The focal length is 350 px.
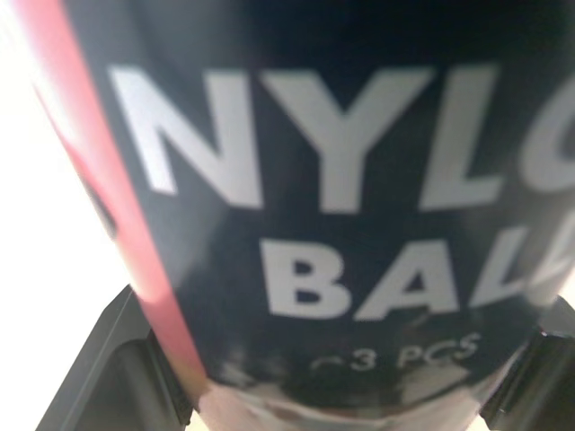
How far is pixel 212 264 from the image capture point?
54 mm

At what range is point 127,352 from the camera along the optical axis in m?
0.060

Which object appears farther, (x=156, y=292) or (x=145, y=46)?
(x=156, y=292)

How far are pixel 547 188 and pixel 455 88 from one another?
2.1cm

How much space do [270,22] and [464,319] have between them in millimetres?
52

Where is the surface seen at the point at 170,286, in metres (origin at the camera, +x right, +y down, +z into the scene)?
(-0.020, 0.013, 0.060)

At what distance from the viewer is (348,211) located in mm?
45

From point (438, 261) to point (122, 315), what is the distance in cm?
5.6

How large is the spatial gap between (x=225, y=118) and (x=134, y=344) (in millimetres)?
44

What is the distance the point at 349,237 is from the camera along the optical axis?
4.7 cm

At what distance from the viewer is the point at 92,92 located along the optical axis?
0.145ft

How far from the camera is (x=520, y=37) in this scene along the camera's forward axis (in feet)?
0.116

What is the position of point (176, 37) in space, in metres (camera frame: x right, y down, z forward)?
(-0.012, -0.019, 0.037)

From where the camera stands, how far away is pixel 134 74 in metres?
0.041

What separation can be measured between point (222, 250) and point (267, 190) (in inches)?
0.50

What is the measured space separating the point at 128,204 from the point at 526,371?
73 mm

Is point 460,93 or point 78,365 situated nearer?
point 460,93

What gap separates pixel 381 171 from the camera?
0.042 metres

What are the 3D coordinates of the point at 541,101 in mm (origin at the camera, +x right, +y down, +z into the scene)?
(29, -13, 39)

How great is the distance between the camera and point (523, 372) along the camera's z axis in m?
0.062

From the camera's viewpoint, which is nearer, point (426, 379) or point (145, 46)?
point (145, 46)
